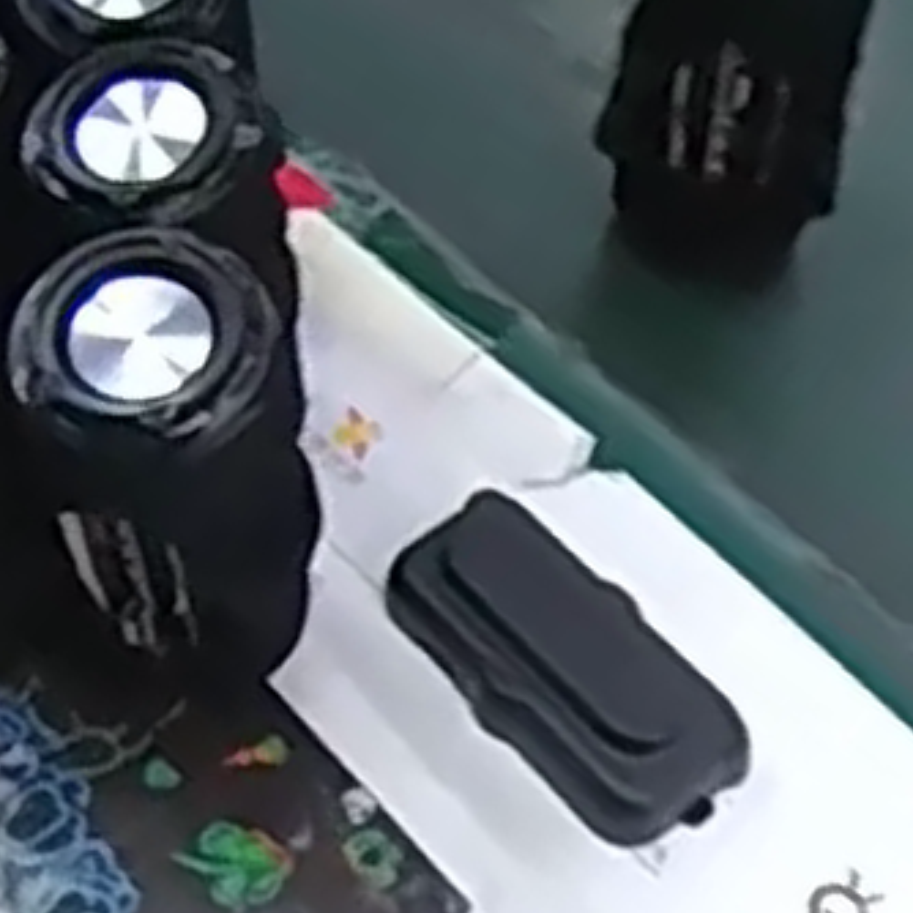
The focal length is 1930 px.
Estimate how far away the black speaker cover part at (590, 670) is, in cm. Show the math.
Opposite edges: (427, 533), (710, 816)
Actual span ≈ 11.2 cm
Apparent span = √((710 - 427)² + (816 - 533)²) = 400 px
Distance = focal length × actual span / apparent span = 1930 × 11.2 / 400 = 54.0 cm
